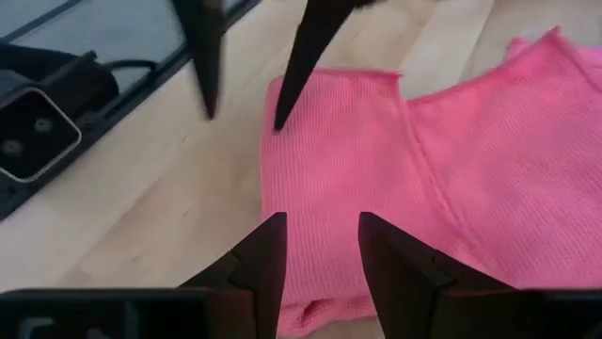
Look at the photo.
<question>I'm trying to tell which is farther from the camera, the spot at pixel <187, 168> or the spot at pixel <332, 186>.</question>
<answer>the spot at pixel <187, 168></answer>
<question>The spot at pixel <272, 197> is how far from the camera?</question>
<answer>15.9 centimeters</answer>
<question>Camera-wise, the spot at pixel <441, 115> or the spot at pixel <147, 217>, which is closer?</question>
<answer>the spot at pixel <147, 217></answer>
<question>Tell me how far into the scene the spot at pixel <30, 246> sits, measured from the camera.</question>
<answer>16.7 centimeters</answer>
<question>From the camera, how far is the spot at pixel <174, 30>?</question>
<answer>27.2 centimeters</answer>
